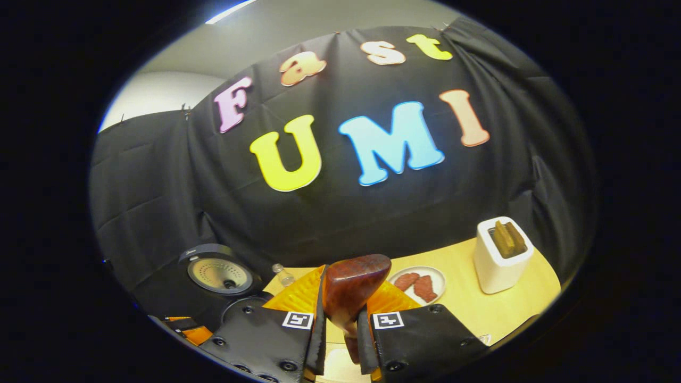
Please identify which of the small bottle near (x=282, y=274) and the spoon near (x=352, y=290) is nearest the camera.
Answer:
the spoon
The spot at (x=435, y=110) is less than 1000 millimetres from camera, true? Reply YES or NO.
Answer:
YES
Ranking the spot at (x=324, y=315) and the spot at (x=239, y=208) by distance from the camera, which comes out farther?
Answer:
the spot at (x=239, y=208)
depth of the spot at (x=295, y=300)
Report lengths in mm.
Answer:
81 millimetres
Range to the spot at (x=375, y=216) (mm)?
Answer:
701 millimetres
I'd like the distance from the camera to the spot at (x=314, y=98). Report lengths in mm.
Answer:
625 millimetres
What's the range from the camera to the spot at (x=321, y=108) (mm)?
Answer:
631 millimetres
